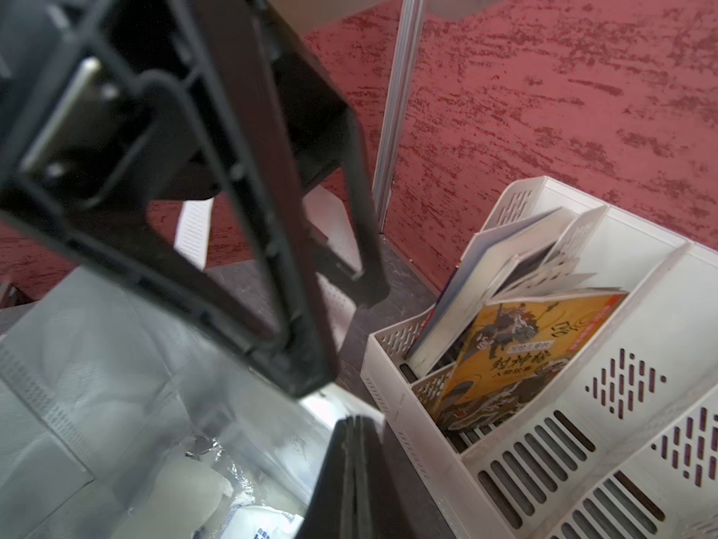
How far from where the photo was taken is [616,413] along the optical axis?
15.96 inches

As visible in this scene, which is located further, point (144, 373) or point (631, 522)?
point (631, 522)

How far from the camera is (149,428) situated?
27.8 cm

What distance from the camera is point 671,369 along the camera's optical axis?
0.349m

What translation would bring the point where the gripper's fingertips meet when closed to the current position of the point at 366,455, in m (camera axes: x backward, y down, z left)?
(0.020, -0.006, -0.004)

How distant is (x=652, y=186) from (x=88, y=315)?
1.728 ft

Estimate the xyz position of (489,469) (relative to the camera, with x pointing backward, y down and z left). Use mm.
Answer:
(-382, 229, -160)

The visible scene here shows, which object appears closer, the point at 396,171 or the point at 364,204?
the point at 364,204

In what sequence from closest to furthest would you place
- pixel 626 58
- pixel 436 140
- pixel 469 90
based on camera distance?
pixel 626 58 → pixel 469 90 → pixel 436 140

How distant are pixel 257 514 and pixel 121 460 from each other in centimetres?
12.9

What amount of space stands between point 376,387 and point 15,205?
40.5 centimetres

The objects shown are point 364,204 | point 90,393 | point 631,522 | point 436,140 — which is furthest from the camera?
point 436,140

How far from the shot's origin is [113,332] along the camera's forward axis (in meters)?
0.207

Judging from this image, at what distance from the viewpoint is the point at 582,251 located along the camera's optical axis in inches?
15.48

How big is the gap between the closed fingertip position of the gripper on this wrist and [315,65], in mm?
112

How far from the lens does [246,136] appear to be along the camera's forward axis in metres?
0.052

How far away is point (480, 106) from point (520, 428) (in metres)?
0.461

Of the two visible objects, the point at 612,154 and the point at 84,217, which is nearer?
the point at 84,217

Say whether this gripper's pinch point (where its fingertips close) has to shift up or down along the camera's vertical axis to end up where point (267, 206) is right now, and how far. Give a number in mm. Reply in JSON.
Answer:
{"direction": "up", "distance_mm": 60}

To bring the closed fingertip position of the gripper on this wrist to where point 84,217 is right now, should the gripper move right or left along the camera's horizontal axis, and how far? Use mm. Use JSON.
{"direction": "left", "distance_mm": 58}

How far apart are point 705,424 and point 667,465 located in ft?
0.237

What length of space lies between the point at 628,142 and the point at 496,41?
233 millimetres

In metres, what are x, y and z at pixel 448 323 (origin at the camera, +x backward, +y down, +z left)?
(-0.385, 0.063, -0.112)

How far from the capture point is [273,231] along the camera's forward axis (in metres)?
0.060

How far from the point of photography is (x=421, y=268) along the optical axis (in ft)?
2.317

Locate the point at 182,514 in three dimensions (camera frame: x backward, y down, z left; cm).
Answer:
(-28.8, 21.8, 16.9)

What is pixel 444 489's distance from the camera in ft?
1.083
